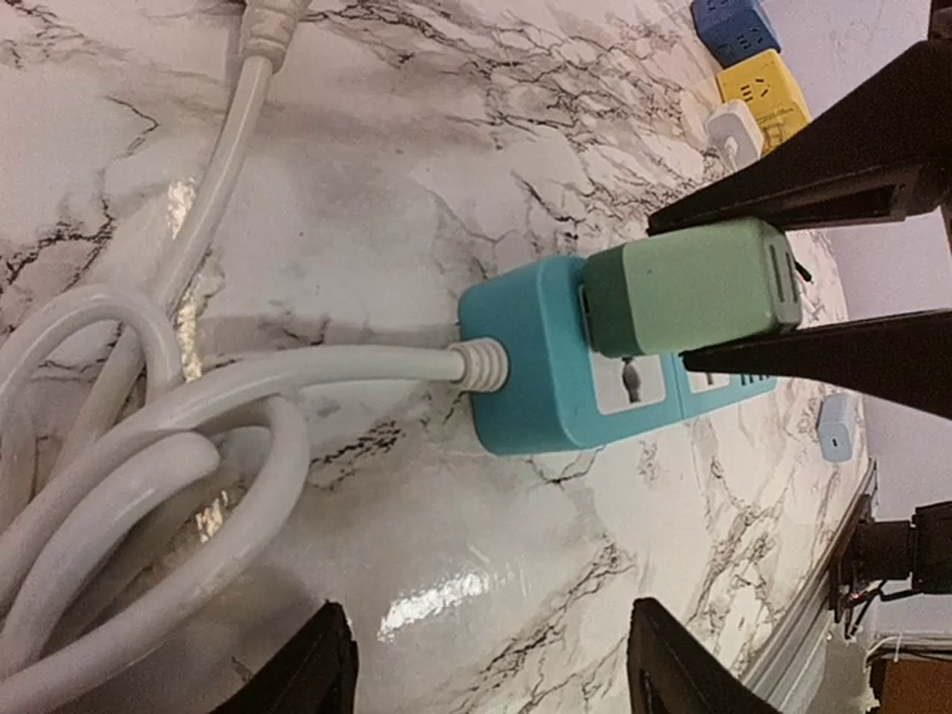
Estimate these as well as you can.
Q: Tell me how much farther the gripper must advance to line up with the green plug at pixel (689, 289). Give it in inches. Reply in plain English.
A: For the fingertips to be even with the green plug at pixel (689, 289), the arm must advance 1.3 in.
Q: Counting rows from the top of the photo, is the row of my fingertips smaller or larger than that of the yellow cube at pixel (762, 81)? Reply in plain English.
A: The row number is larger for the fingertips.
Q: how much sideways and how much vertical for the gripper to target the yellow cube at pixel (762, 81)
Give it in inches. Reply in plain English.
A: Centering the claw on the yellow cube at pixel (762, 81) means moving it 8.4 in to the right and 6.4 in up.
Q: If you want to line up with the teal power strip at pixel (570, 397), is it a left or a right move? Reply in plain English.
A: From the hand's current position, the teal power strip at pixel (570, 397) is to the right.
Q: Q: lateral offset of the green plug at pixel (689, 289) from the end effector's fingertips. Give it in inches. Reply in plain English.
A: The horizontal offset in the image from the tool tip to the green plug at pixel (689, 289) is 1.6 in to the right.
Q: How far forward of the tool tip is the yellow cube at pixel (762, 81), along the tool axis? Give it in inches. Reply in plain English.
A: In the gripper's forward direction, the gap from the tips to the yellow cube at pixel (762, 81) measures 12.3 in.
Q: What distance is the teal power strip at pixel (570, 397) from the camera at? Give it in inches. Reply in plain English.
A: From the lens, the teal power strip at pixel (570, 397) is about 4.6 in away.
